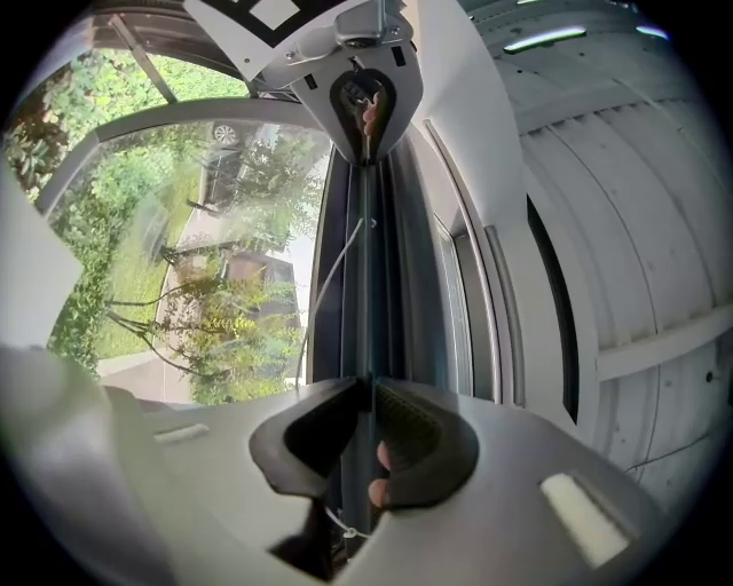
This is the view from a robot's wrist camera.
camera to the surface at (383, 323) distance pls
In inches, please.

4.7 inches.

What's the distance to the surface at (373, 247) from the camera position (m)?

0.131 metres.

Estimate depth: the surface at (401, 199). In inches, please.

5.6 inches.

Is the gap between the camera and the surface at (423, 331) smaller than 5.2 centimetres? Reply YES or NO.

NO.

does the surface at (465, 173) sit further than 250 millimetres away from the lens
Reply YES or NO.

YES.

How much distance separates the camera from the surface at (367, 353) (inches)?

4.4 inches.

